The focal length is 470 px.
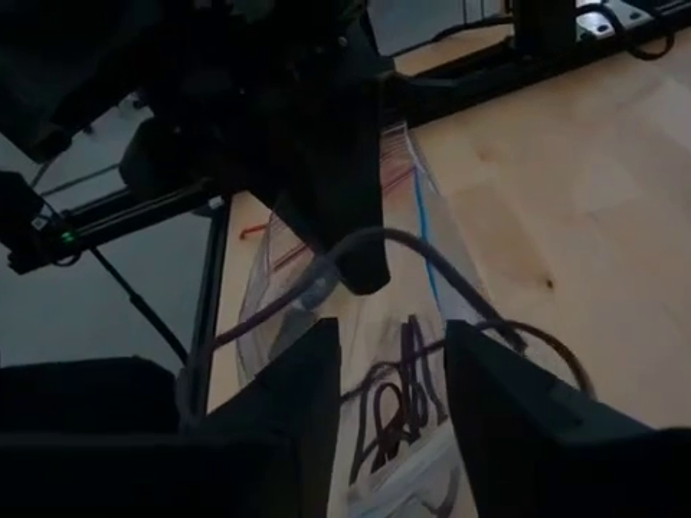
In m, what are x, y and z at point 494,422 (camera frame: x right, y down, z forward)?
(0.023, 0.026, 0.073)

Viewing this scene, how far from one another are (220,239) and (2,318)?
6.311 feet

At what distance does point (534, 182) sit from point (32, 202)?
531 mm

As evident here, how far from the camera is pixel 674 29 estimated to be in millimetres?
439

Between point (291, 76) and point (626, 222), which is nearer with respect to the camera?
point (291, 76)

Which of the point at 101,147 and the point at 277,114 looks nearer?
the point at 277,114

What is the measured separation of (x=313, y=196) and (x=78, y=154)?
342.2 cm

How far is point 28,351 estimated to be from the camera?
5.448ft

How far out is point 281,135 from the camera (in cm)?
14.6

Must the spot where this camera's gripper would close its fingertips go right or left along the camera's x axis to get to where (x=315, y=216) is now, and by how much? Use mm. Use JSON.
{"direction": "left", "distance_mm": 20}

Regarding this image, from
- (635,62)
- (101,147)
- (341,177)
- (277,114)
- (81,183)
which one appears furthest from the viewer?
(101,147)

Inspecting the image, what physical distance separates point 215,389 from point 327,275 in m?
0.200

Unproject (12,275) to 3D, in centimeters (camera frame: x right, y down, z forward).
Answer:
(-152.1, 7.5, 210.7)

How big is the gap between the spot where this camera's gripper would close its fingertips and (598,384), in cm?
18.8

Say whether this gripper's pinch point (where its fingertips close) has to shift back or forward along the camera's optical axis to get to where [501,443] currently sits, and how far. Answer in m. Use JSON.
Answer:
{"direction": "back", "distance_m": 0.038}

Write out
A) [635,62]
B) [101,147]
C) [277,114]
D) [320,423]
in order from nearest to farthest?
[320,423] < [277,114] < [635,62] < [101,147]

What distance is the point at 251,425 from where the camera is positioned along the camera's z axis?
0.060 meters

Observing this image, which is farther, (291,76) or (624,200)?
(624,200)

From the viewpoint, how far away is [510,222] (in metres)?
0.345

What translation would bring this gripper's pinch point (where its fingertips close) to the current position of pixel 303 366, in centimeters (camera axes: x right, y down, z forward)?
(-1.7, -0.1, -3.0)

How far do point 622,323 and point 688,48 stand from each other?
314 mm

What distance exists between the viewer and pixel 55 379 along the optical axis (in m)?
0.576

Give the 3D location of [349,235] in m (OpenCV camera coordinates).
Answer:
(0.001, -0.008, 0.162)

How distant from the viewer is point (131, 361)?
2.079 ft

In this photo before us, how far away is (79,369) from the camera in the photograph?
1.965 ft

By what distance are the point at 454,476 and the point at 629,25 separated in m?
0.433

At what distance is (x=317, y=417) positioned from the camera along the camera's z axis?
74mm
